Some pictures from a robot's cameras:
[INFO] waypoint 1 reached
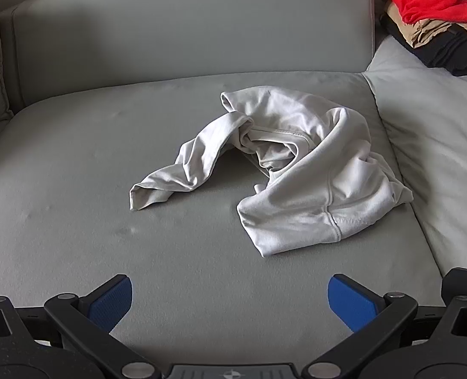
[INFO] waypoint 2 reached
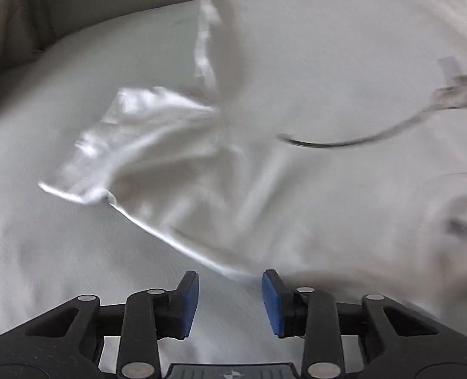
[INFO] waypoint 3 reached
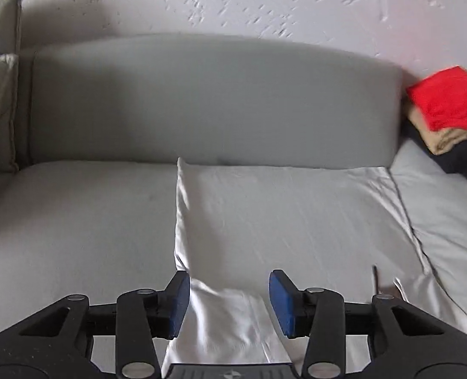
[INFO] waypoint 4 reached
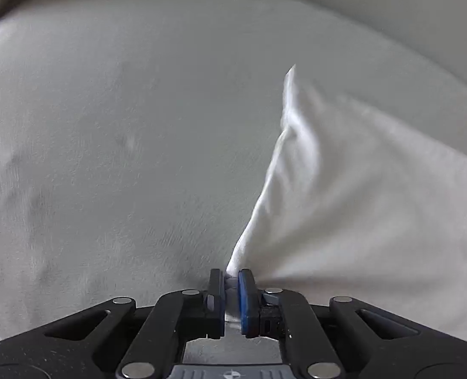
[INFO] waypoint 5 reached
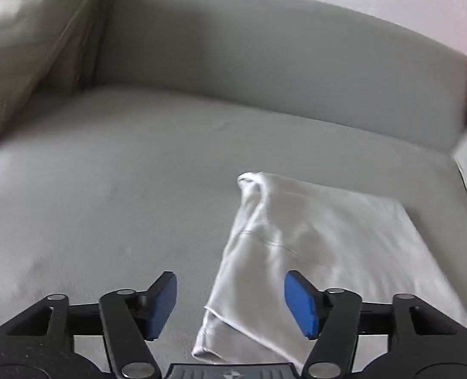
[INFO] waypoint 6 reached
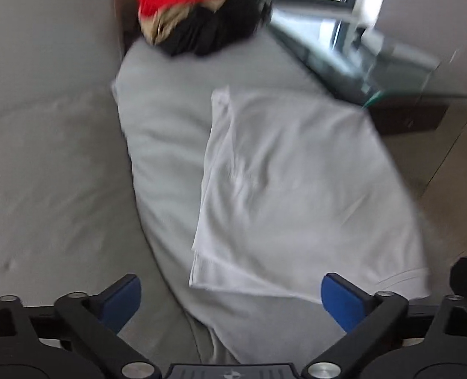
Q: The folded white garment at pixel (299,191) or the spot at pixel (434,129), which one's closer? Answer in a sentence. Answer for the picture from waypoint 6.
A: Looking at the spot at pixel (434,129) and the folded white garment at pixel (299,191), the camera sits closer to the folded white garment at pixel (299,191).
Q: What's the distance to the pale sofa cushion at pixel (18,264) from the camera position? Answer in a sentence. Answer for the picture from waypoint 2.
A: The distance from the camera to the pale sofa cushion at pixel (18,264) is 23.0cm.
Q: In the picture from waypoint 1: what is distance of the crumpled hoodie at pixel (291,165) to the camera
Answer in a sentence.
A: The z-distance from the camera to the crumpled hoodie at pixel (291,165) is 37.3cm.
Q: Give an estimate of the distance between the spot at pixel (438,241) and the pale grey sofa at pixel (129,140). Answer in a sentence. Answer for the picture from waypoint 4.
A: A string stretched from the spot at pixel (438,241) to the pale grey sofa at pixel (129,140) would measure 26.3cm.
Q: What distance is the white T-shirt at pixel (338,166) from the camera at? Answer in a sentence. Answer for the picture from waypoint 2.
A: Measured from the camera, the white T-shirt at pixel (338,166) is 22.3cm away.
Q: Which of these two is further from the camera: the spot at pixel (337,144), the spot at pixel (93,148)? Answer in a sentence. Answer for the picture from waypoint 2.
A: Of the spot at pixel (337,144) and the spot at pixel (93,148), the one farther from the camera is the spot at pixel (93,148).
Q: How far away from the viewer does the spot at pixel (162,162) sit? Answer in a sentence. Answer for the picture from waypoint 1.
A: The image puts the spot at pixel (162,162) at a depth of 46.6cm.
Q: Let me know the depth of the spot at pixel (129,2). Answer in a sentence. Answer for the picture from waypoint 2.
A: In camera coordinates, the spot at pixel (129,2) has a depth of 53.7cm.
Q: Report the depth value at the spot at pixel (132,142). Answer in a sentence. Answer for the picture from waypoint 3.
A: The estimated depth of the spot at pixel (132,142) from the camera is 63.0cm.
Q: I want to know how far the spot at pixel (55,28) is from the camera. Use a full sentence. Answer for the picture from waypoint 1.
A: The distance between the camera and the spot at pixel (55,28) comes out to 60.8cm.
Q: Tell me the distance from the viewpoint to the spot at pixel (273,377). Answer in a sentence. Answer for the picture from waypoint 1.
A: From where the picture was taken, the spot at pixel (273,377) is about 5.7cm away.
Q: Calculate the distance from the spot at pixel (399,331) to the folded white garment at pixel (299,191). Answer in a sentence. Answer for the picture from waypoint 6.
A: The spot at pixel (399,331) and the folded white garment at pixel (299,191) are 23.3cm apart.
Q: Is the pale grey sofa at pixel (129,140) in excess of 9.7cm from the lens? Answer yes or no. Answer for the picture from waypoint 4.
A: Yes
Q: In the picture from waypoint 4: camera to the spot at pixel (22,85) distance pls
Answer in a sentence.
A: From where the picture was taken, the spot at pixel (22,85) is about 23.4cm away.
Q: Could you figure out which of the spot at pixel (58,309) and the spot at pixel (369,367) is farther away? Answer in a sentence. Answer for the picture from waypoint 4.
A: Of the spot at pixel (58,309) and the spot at pixel (369,367), the one sitting further away is the spot at pixel (58,309).
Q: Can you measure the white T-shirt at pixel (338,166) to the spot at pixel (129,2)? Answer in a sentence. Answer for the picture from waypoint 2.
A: Going straight from the white T-shirt at pixel (338,166) to the spot at pixel (129,2) covers 55.1cm.
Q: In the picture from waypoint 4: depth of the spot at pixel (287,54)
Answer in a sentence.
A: The distance between the lens and the spot at pixel (287,54) is 33.4cm.
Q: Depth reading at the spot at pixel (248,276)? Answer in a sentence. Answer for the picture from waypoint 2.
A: The z-distance from the camera to the spot at pixel (248,276) is 18.0cm.
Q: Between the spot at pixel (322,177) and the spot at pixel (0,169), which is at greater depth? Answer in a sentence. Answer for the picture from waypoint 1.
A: Between the spot at pixel (0,169) and the spot at pixel (322,177), the one that lies farther from the camera is the spot at pixel (0,169).
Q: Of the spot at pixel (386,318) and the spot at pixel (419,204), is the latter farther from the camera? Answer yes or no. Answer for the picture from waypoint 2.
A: Yes
